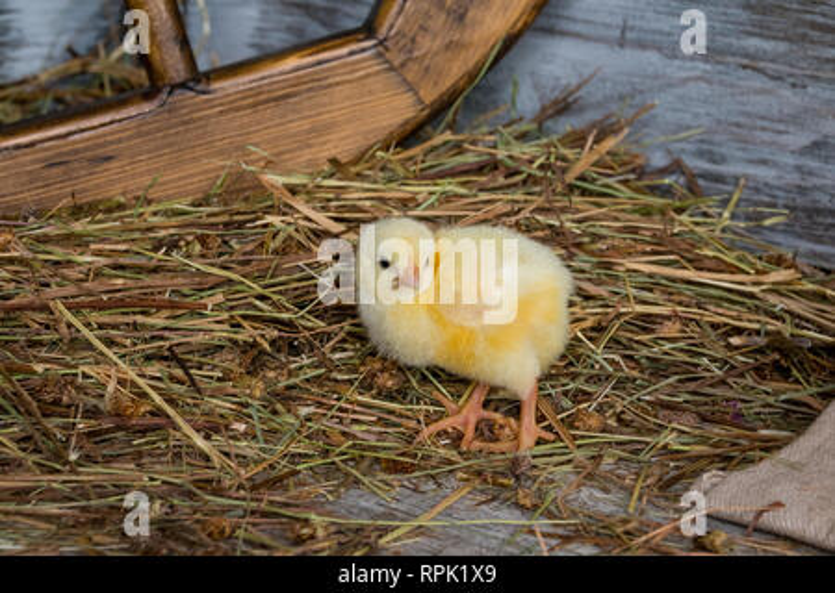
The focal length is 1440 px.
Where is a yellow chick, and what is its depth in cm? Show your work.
Position in the image: (466, 312)
Edges: (364, 225), (552, 436)
Size in the image = sqrt((552 - 364)^2 + (436 - 225)^2) = 283 px
True size: about 10.0 cm
Distance = focal length * true size / size in the image = 1440 * 10.0 / 283 = 50.9 cm
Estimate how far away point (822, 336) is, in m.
0.55
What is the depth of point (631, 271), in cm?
57.0
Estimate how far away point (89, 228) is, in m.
0.56
